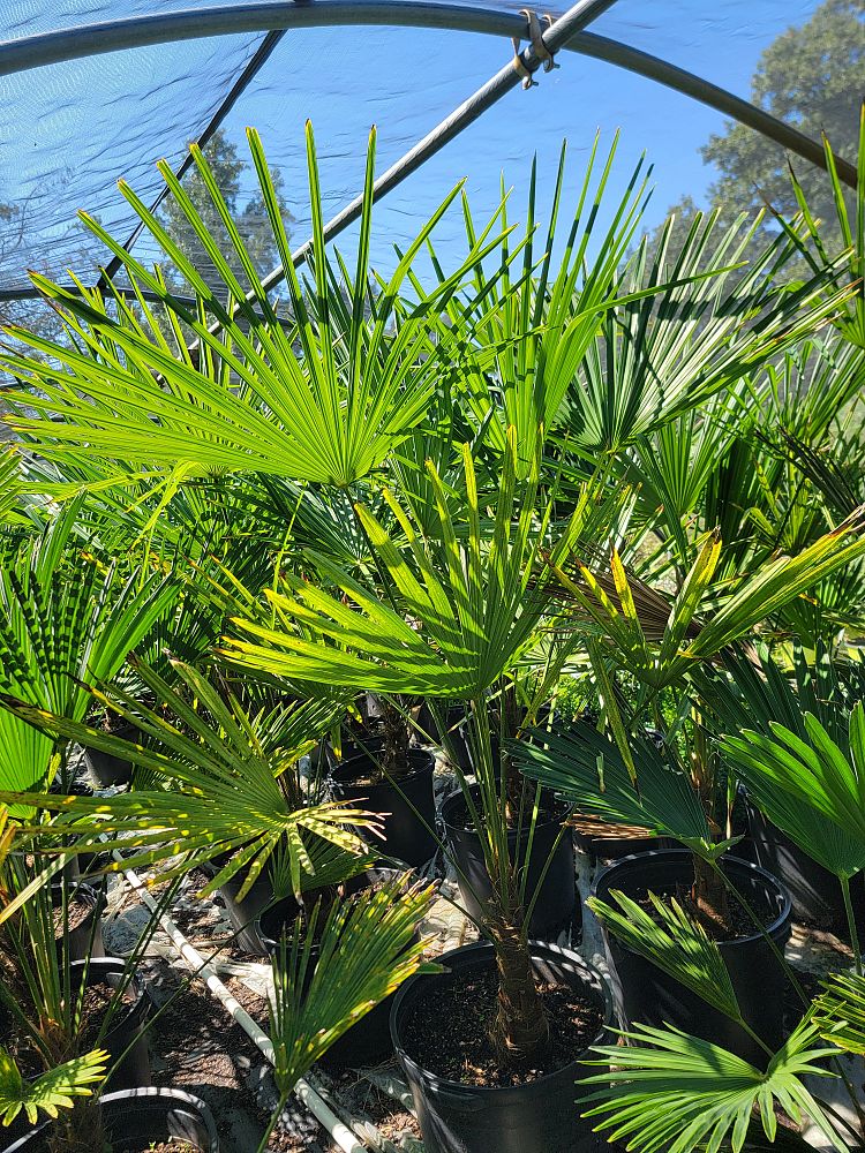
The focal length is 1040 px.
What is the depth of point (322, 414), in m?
1.121
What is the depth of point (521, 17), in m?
2.043
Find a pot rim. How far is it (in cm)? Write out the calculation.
Pixel: (503, 1089)
Edge pixels: (397, 1054), (611, 994)
Size in the image = sqrt((611 - 397)^2 + (1054 - 994)^2) = 222 px
Real size: about 27.9 cm
Distance = focal length * real size / size in the image = 1040 * 27.9 / 222 = 130.7 cm
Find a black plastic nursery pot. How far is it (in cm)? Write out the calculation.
Pixel: (738, 955)
Edge pixels: (623, 858), (775, 1047)
Size in the image = sqrt((775 - 623)^2 + (1047 - 858)^2) = 243 px
Real size: about 34.2 cm
Distance = focal length * real size / size in the image = 1040 * 34.2 / 243 = 146.4 cm
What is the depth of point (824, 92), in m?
2.082
